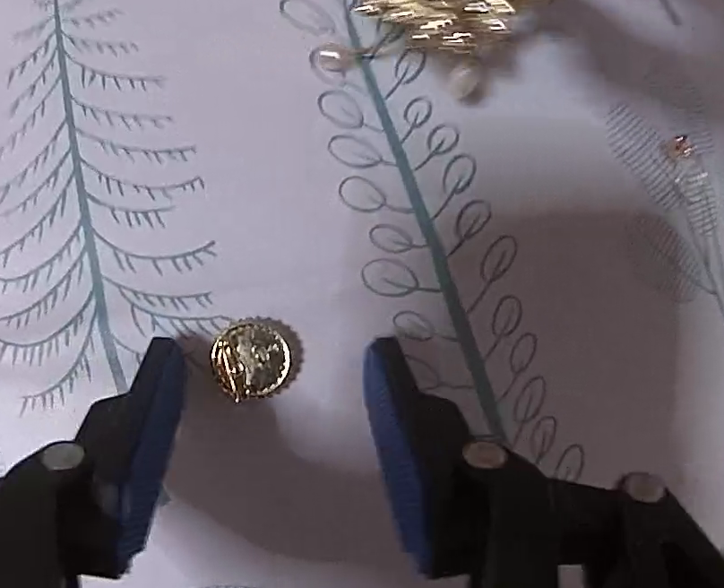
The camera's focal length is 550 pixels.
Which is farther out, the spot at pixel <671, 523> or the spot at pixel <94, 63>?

the spot at pixel <94, 63>

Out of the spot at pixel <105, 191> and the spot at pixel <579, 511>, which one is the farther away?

the spot at pixel <105, 191>

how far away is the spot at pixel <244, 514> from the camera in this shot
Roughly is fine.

about 0.12 metres

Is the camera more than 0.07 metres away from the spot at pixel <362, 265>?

yes

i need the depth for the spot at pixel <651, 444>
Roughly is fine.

about 0.14 metres

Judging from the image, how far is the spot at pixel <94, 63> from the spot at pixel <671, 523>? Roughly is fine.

about 0.17 metres

